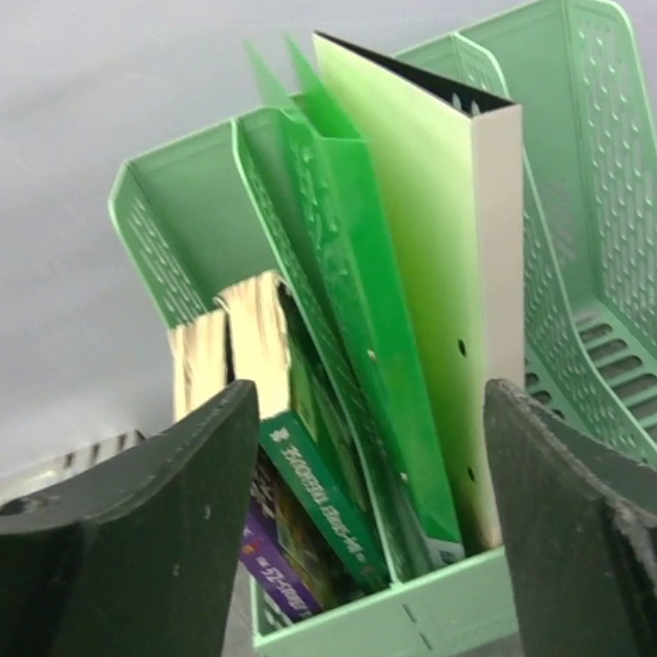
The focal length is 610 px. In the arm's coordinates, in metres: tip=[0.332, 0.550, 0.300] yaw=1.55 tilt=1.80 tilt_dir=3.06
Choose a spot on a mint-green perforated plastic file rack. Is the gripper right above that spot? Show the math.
Mint-green perforated plastic file rack: at (654, 237)
Spot straight below the gripper: below the picture
Error right in the picture ≈ 0.159 m
Error up in the picture ≈ 0.257 m
Picture right, in the arm's axes = (cos(yaw), sin(yaw)) = (cos(1.55), sin(1.55)) = (0.021, 1.000)
Picture up, in the arm's axes = (-sin(yaw), cos(yaw)) = (-1.000, 0.021)
Move = error right × picture right + error up × picture up = 0.159 × (0.021, 1.000) + 0.257 × (-1.000, 0.021) = (-0.254, 0.164) m
New position = tip + move = (0.332, 0.550) + (-0.254, 0.164) = (0.078, 0.714) m
Length of the move = √((-0.254)² + 0.164²) = 0.302 m
Lined up (within 0.02 m)? 0.302 ≥ 0.02, so no
